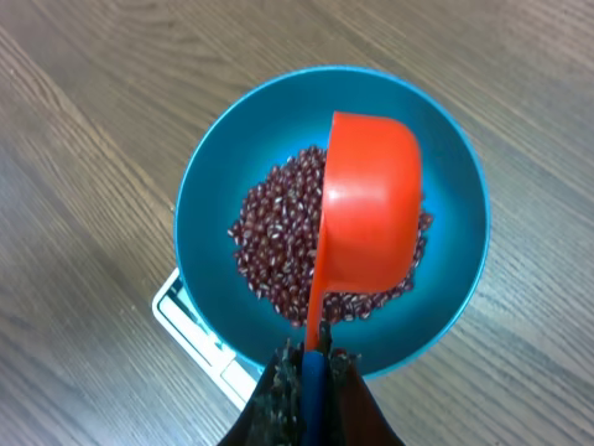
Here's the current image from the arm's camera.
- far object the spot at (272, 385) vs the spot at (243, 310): The spot at (243, 310)
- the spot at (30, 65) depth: 41 centimeters
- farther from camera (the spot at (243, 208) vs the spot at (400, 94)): The spot at (243, 208)
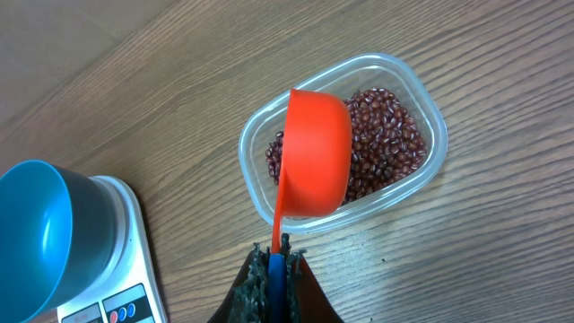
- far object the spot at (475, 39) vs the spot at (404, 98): The spot at (475, 39)
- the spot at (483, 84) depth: 27 centimeters
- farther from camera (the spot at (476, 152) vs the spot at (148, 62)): The spot at (148, 62)
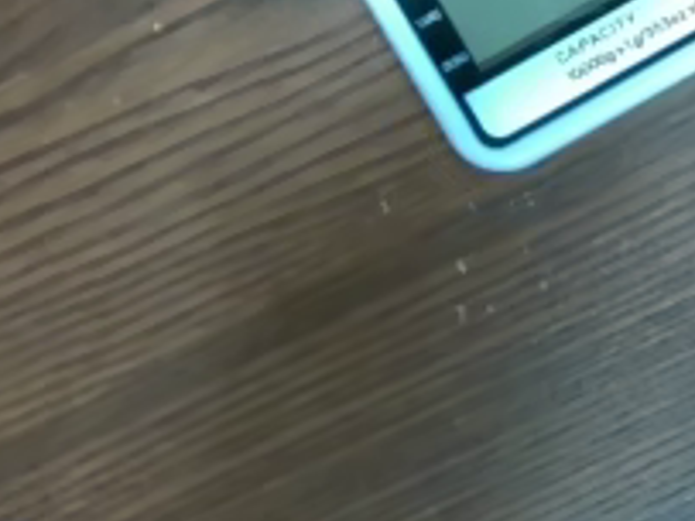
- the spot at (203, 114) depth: 27 centimeters
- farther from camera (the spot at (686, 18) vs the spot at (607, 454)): The spot at (607, 454)
